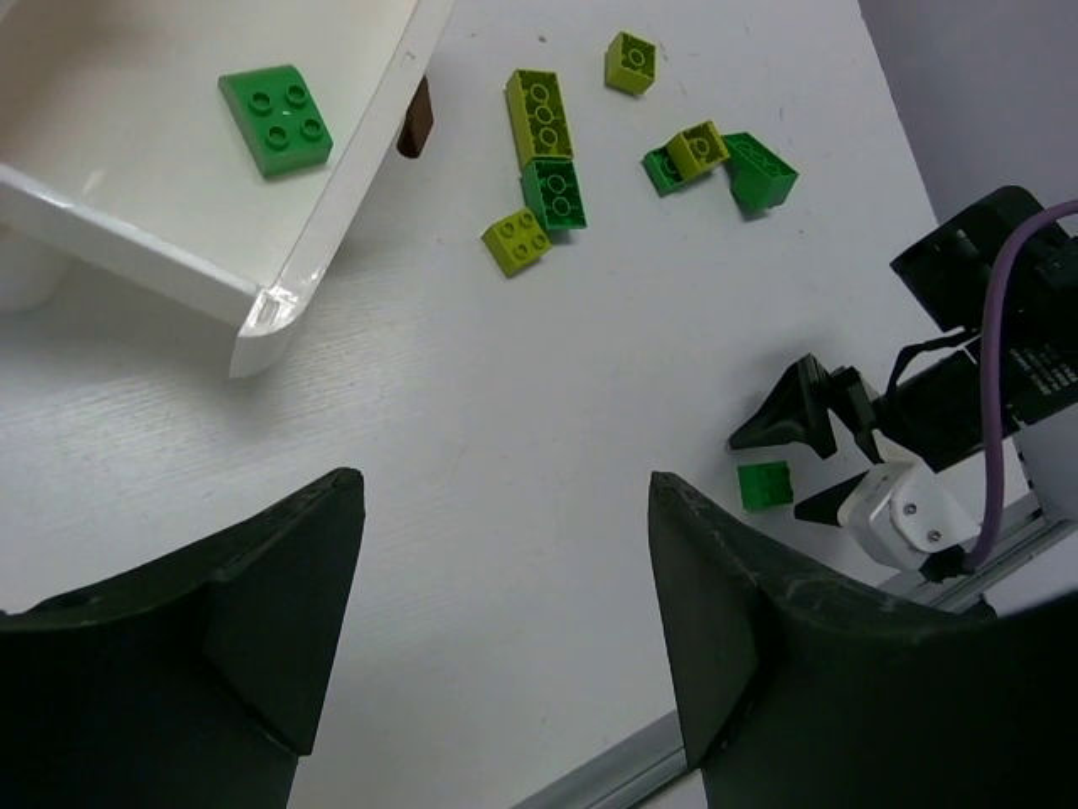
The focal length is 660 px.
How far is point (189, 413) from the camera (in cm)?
34.9
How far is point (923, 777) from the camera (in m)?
0.051
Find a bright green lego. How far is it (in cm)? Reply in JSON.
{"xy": [272, 101], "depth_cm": 28.7}
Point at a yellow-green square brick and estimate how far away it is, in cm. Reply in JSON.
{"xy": [514, 240], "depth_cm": 42.7}
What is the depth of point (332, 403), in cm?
38.1
